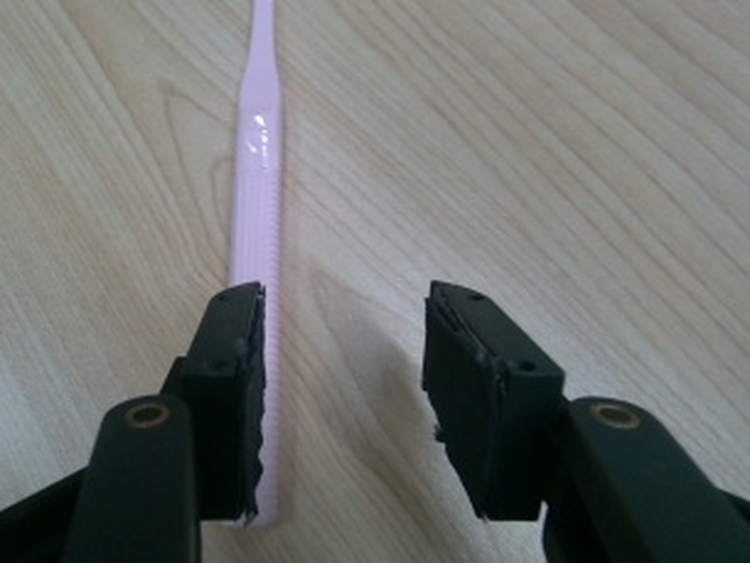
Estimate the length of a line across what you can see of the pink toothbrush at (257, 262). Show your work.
Physical span ≈ 1.2 cm
Edge pixels: (232, 262), (278, 263)
Span in the image = √((278 − 232)² + (263 − 262)²) = 46 px
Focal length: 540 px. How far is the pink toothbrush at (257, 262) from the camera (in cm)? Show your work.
Distance = focal length × physical span ÷ span in the image = 540 × 1.2 ÷ 46 = 14.1 cm
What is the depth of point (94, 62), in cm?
16.1
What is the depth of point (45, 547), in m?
0.06
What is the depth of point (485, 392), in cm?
7.5
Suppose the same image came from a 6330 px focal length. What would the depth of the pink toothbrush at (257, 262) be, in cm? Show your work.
Distance = focal length × physical span ÷ span in the image = 6330 × 1.2 ÷ 46 = 165.1 cm
